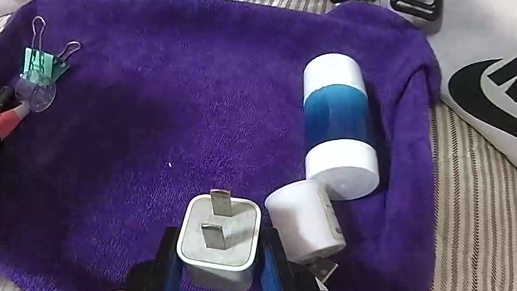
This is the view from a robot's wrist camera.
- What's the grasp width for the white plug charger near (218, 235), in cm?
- approx. 2.7 cm
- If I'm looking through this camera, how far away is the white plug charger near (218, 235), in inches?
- approx. 4.0 in
